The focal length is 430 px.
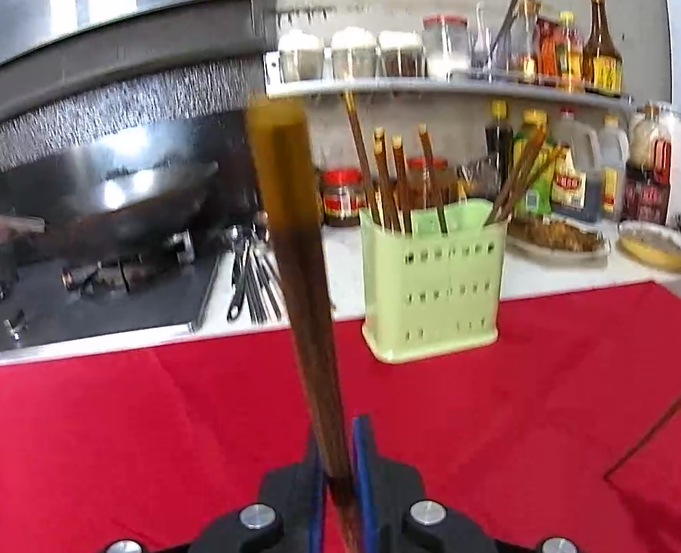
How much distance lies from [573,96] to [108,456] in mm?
967

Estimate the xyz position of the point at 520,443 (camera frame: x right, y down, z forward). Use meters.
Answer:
(0.145, 0.129, 0.299)

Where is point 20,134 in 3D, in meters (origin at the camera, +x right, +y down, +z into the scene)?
(-0.698, -0.343, 0.706)

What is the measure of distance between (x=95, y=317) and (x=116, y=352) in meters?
0.12

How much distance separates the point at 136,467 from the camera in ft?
0.96

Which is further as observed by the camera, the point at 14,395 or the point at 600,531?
the point at 14,395

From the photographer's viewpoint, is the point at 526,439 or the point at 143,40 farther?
the point at 143,40

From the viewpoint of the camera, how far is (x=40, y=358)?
45.1 centimetres

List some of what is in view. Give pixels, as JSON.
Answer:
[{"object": "dark brown chopstick", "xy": [309, 309]}]

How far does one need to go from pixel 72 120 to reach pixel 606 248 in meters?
1.06

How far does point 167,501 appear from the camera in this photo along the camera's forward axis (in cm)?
26.3

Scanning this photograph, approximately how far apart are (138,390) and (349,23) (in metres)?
0.76

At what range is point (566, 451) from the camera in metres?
0.28

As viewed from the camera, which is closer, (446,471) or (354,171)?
(446,471)

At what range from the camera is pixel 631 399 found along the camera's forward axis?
32.6 cm

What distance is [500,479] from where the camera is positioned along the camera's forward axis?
26.8 cm

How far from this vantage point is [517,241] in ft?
2.17

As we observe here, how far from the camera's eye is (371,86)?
0.69 metres
